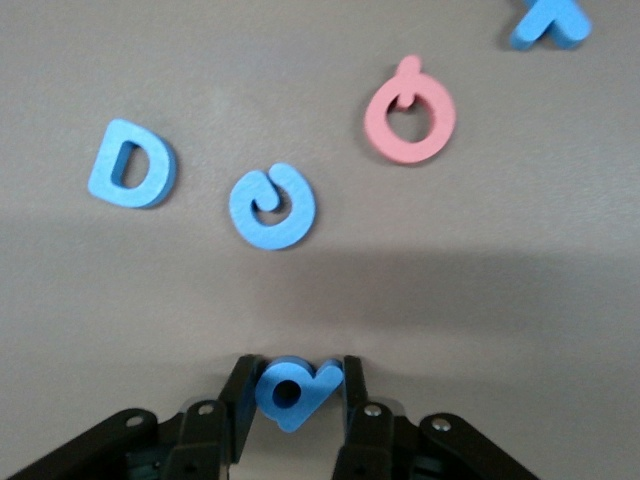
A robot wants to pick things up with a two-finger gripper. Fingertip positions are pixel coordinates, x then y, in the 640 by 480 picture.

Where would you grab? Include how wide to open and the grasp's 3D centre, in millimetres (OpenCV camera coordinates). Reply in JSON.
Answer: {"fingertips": [[80, 143], [198, 194]], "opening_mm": 51, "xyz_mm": [-73, -30, 152]}

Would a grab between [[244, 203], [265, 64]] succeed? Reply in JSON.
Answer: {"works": false, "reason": "finger_hits_object"}

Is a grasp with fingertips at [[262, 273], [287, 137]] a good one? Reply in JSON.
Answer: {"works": true}

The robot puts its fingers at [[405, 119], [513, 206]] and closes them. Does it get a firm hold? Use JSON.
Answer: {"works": false, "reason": "finger_hits_object"}

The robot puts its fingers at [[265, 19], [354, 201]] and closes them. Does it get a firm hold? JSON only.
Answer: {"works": false, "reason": "misses"}

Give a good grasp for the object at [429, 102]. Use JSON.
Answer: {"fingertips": [[354, 76], [463, 164]]}

